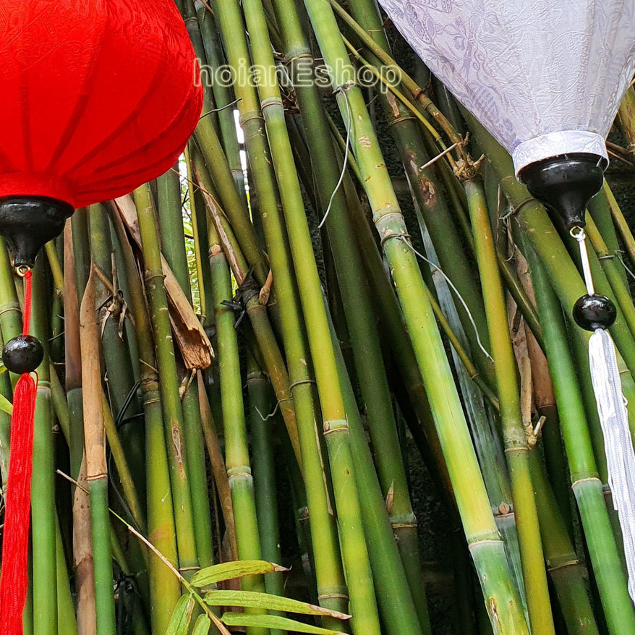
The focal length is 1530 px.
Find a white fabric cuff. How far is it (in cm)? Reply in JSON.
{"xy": [557, 147], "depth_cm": 157.6}
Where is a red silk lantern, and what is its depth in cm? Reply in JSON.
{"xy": [33, 88], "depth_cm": 151.8}
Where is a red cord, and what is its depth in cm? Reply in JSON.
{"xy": [16, 518], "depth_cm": 159.5}
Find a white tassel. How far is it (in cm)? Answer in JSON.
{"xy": [625, 483], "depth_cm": 150.8}
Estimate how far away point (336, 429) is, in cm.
173.7
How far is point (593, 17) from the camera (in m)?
1.582
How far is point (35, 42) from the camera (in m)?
1.505
